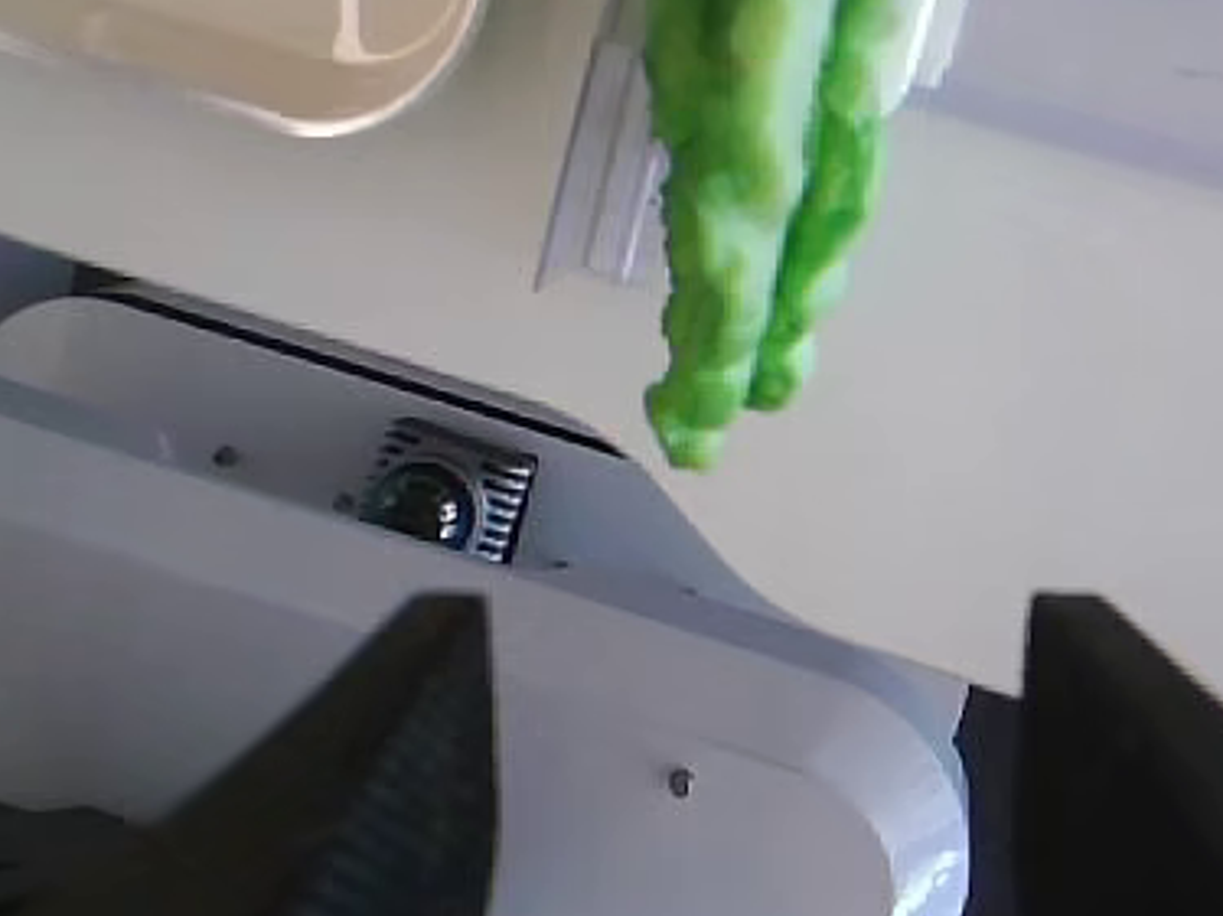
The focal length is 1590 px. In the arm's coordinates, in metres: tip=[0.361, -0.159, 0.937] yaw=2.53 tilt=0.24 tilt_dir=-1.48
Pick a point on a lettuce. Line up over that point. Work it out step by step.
Lettuce: at (784, 30)
Where the gripper would land: (893, 336)
Gap right in the image ≈ -0.004 m
Gap up in the image ≈ 0.051 m
Image right, in the arm's axes = (cos(yaw), sin(yaw)) = (cos(2.53), sin(2.53)) = (-0.819, 0.574)
Image up, in the arm's axes = (-sin(yaw), cos(yaw)) = (-0.574, -0.819)
Move = gap right · image right + gap up · image up = -0.004 · (-0.819, 0.574) + 0.051 · (-0.574, -0.819) = (-0.026, -0.044) m
New position = tip + move = (0.361, -0.159) + (-0.026, -0.044) = (0.335, -0.203) m
Distance to move = √((-0.026)² + (-0.044)²) = 0.051 m
Lined up before the move (within 0.02 m)? 0.051 ≥ 0.02, so no
